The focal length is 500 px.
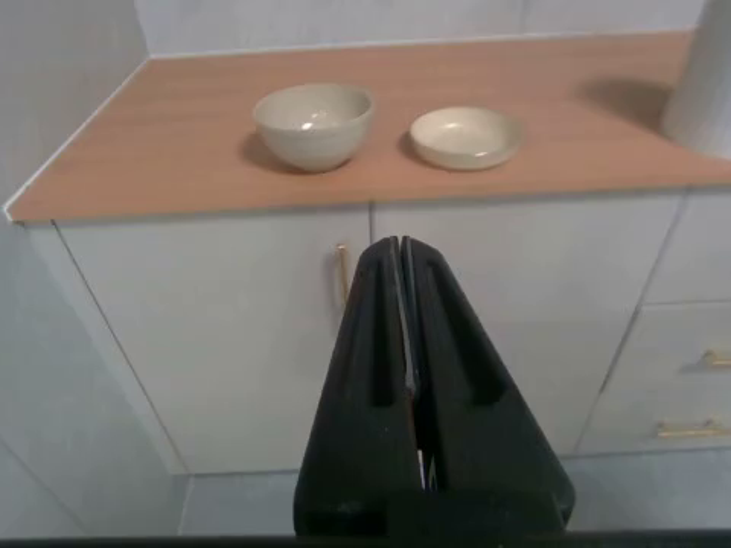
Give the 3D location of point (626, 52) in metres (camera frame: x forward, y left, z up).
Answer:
(0.887, -0.468, 0.397)

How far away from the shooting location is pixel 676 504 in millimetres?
974

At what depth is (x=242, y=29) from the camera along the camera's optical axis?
93.9 cm

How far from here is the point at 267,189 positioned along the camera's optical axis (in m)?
0.60

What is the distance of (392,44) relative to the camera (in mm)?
949

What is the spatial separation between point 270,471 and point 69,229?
2.378 feet

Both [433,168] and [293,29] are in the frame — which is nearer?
[433,168]

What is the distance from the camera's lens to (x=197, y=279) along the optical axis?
0.68m

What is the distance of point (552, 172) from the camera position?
0.62 m

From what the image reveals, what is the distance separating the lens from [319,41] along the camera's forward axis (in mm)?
957

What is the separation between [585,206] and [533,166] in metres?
0.08

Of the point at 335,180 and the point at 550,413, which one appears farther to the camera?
the point at 550,413

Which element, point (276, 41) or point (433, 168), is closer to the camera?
point (433, 168)

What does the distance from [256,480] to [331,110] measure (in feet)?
2.69

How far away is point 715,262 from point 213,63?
2.918ft

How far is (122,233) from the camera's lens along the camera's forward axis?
613 millimetres

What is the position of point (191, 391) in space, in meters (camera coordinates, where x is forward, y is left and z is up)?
(0.881, 0.312, -0.212)

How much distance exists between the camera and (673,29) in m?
0.94

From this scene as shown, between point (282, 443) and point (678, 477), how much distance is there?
0.82 m

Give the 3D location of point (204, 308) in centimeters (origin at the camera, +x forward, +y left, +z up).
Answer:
(72.2, 23.5, -5.1)

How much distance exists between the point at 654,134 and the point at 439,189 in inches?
13.49
